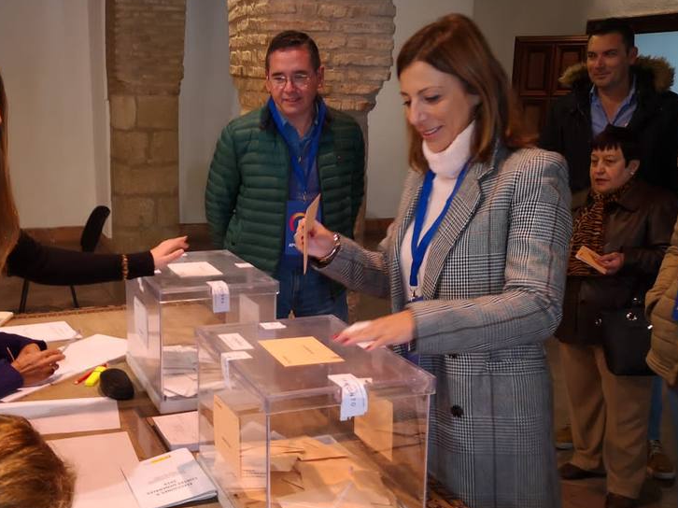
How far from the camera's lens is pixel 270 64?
2.98 metres

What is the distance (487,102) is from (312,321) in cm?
56

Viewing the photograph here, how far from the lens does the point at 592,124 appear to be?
367cm

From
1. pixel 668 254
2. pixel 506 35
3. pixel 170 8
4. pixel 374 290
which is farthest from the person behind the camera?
pixel 506 35

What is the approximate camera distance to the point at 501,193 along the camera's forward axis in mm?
1667

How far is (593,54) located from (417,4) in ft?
19.9

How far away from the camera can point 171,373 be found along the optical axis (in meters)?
1.99

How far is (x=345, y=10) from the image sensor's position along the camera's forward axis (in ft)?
12.9

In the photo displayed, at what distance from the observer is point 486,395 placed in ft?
5.60

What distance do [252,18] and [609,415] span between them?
7.93 feet

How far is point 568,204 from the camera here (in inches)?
65.8

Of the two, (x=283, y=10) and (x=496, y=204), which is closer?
(x=496, y=204)

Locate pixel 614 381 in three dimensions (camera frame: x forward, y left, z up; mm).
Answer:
(3327, -1075, -504)

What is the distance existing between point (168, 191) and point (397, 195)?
3.08m

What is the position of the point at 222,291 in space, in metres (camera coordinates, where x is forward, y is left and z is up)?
(1.97, 0.28, -0.09)

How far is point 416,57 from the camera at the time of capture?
5.54 feet

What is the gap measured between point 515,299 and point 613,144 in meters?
1.75

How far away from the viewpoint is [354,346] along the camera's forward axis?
152cm

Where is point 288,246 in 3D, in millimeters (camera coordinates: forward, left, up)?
(3037, 189, 25)

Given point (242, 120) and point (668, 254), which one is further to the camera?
point (242, 120)

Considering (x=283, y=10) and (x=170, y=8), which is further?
(x=170, y=8)

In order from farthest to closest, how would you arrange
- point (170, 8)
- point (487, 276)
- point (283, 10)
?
point (170, 8) > point (283, 10) > point (487, 276)

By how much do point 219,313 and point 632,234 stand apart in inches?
71.0
